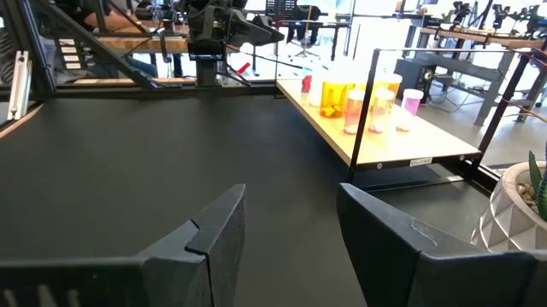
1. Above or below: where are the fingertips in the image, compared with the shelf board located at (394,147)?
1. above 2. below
2
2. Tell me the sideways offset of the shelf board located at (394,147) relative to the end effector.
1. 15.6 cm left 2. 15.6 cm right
2
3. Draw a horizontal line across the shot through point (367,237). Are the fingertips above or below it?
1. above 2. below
1
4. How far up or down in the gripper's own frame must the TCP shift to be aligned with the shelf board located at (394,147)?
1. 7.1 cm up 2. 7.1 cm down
2
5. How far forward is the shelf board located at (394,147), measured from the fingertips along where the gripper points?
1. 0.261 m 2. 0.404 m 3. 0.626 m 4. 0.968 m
1
